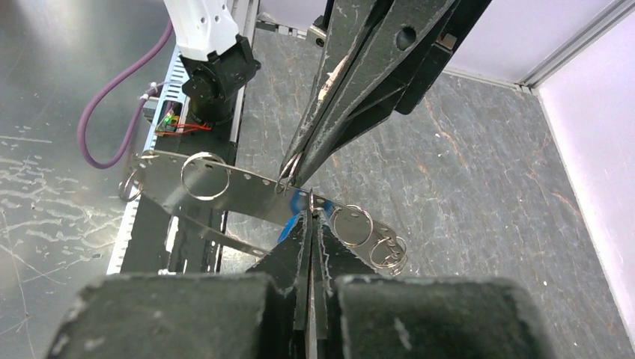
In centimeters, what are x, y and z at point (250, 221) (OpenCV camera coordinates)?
(-9.5, 5.8, 46.8)

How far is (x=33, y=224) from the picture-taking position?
0.390m

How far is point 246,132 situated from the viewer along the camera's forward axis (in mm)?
531

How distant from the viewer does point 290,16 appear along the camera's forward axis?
0.696 meters

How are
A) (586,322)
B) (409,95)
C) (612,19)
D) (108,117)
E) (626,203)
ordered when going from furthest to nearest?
(612,19)
(626,203)
(586,322)
(108,117)
(409,95)

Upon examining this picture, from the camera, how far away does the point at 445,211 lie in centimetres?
57.1

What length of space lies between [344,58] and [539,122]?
31.89 inches

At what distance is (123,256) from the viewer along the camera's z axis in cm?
40.2

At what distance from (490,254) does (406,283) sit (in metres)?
0.612

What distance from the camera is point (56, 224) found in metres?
0.397

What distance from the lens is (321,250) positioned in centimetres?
9.7

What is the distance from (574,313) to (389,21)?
661 millimetres

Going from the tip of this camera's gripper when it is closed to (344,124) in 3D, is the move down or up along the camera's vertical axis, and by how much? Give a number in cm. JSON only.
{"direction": "up", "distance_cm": 4.4}

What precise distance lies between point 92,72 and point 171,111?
13.6 cm

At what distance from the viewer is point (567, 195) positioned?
67.5cm

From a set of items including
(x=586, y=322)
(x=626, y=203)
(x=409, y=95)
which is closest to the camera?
(x=409, y=95)

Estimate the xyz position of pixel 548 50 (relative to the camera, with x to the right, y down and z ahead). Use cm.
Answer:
(56.2, -31.5, 77.5)

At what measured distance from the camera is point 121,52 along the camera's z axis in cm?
52.8

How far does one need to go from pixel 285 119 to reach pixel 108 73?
0.287 m

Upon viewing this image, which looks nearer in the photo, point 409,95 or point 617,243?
point 409,95

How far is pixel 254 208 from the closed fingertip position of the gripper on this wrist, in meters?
0.034

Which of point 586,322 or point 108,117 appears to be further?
point 586,322

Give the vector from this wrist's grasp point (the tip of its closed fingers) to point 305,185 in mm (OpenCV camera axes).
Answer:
(-14, -8, 369)

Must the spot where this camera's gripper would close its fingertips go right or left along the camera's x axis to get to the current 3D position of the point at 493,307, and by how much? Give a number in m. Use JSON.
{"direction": "right", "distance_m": 0.019}

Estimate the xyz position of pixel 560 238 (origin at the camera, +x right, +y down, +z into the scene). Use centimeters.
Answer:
(47.1, 11.1, 61.8)

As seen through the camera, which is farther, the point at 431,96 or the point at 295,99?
the point at 431,96

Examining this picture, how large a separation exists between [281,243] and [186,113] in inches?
18.11
